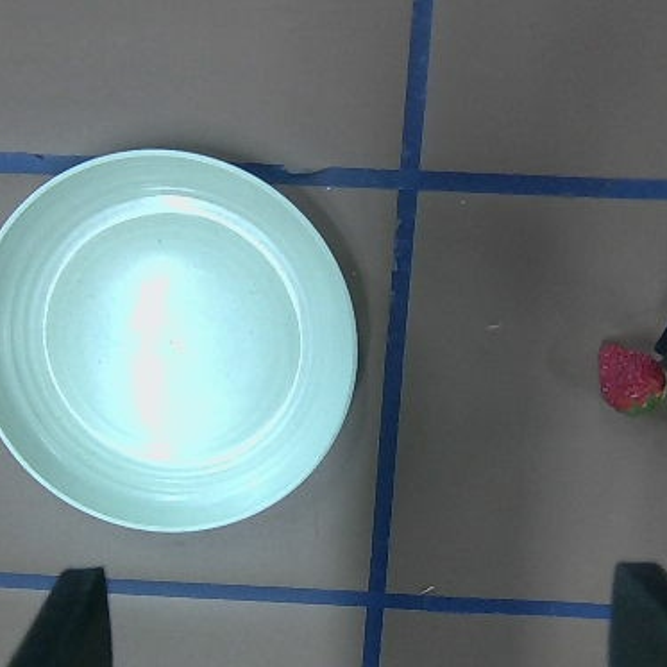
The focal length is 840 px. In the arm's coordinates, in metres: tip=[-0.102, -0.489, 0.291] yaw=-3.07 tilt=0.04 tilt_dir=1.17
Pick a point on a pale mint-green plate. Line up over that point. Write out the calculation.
Pale mint-green plate: at (163, 324)
Spot straight below the gripper: (342, 330)
Gap right in the image ≈ -0.092 m
Gap up in the image ≈ 0.002 m
Image right, in the arm's axes = (cos(yaw), sin(yaw)) = (cos(-3.07), sin(-3.07)) = (-0.997, -0.072)
Image up, in the arm's axes = (-sin(yaw), cos(yaw)) = (0.072, -0.997)
Move = gap right × image right + gap up × image up = -0.092 × (-0.997, -0.072) + 0.002 × (0.072, -0.997) = (0.092, 0.005) m
Goal = tip + move = (-0.102, -0.489) + (0.092, 0.005) = (-0.010, -0.484) m
Length of the move = √(0.092² + 0.005²) = 0.092 m
Lined up already (within 0.02 m)? 0.092 ≥ 0.02, so no
